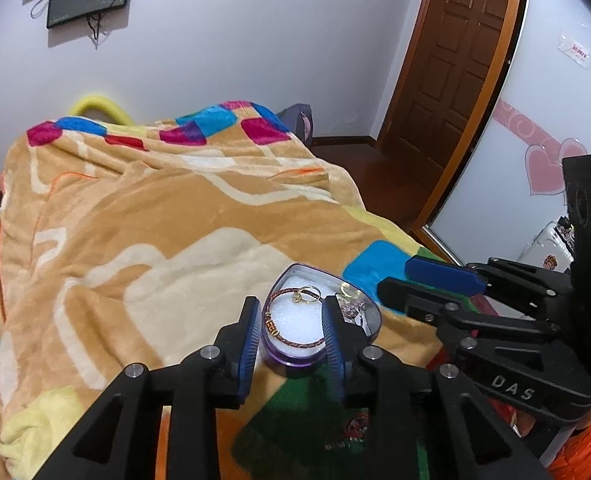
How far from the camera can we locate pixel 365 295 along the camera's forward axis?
21.9cm

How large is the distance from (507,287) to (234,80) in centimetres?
146.6

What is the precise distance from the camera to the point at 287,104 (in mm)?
1476

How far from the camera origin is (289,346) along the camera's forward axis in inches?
7.07

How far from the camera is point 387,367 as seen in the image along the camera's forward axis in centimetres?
7.1

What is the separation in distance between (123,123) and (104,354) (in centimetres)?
126.2

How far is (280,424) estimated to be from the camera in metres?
0.15

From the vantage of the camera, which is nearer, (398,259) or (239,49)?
(398,259)

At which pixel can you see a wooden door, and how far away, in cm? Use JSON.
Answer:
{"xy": [446, 68], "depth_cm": 125.9}

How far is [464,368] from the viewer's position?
0.241 ft

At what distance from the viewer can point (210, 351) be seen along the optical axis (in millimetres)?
78

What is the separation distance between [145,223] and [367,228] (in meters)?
0.28

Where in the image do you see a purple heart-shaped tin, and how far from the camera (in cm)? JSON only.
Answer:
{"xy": [288, 357], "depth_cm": 16.6}

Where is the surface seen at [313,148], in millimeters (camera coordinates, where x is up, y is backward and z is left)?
(697, -1855, -138)

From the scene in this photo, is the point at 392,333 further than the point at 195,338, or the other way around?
the point at 392,333

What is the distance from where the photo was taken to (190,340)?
191 millimetres

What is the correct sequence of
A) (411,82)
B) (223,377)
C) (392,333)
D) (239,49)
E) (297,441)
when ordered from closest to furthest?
(223,377) < (297,441) < (392,333) < (239,49) < (411,82)

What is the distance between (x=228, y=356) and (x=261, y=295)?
163 millimetres

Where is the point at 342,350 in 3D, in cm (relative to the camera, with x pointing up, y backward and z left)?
(-3.9, -8.4, -1.7)

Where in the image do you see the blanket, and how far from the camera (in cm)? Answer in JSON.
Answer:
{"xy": [146, 230], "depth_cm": 24.3}

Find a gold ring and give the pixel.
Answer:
(304, 296)
